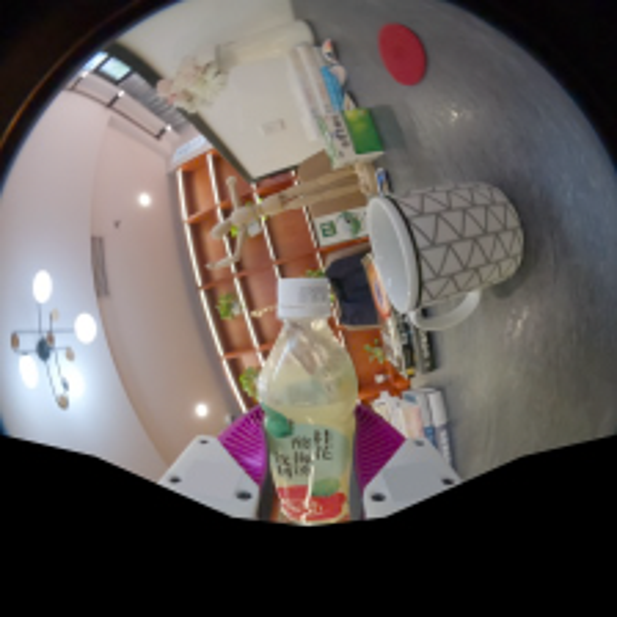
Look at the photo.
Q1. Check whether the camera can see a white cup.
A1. yes

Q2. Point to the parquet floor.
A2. not in this picture

